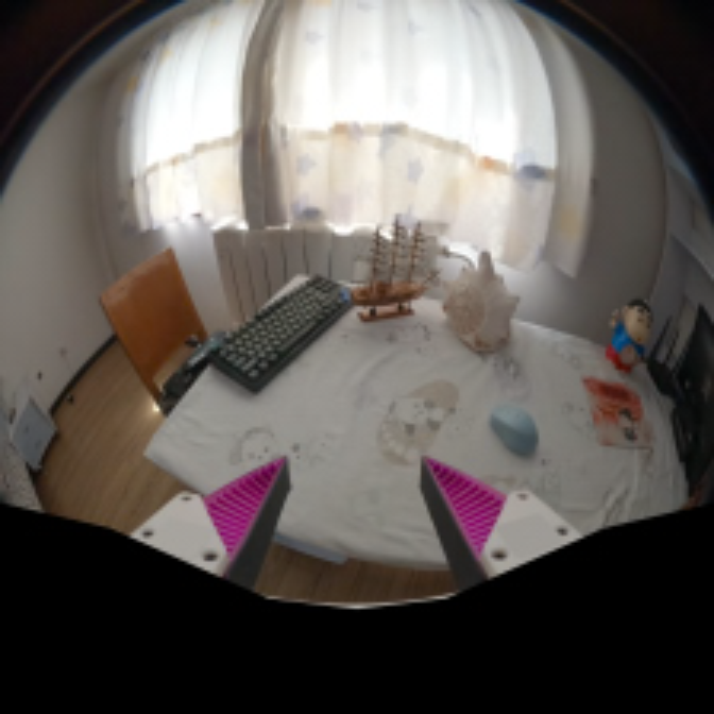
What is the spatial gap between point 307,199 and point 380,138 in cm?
33.3

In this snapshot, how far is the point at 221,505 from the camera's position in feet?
0.30

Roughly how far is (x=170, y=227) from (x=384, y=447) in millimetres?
1351

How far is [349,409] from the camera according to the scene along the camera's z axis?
43.2 centimetres

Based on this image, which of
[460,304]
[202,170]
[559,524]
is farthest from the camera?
[202,170]

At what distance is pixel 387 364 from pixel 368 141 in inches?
24.75

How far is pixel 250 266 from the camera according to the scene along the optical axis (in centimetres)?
96.5

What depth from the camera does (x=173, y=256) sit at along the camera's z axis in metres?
0.75

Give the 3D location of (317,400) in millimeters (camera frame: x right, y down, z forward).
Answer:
(-64, 71, 441)

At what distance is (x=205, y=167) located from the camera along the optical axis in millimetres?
691

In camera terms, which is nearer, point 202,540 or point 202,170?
point 202,540

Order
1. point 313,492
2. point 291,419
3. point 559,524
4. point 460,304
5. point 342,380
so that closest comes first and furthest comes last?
point 559,524
point 313,492
point 291,419
point 342,380
point 460,304

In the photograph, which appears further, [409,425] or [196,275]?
[196,275]

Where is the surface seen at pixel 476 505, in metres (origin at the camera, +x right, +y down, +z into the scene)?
(0.049, 0.062, 0.095)

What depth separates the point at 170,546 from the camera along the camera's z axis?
57 mm

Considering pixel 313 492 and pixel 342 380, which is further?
pixel 342 380

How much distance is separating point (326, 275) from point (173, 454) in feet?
2.41

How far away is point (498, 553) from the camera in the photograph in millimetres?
62

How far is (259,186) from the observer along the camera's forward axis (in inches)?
26.38

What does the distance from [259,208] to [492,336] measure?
0.73 metres

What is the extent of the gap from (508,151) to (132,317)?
1.18 m

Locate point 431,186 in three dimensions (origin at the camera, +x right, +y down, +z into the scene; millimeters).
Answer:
(221, -503, 696)

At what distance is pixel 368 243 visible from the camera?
0.80 metres
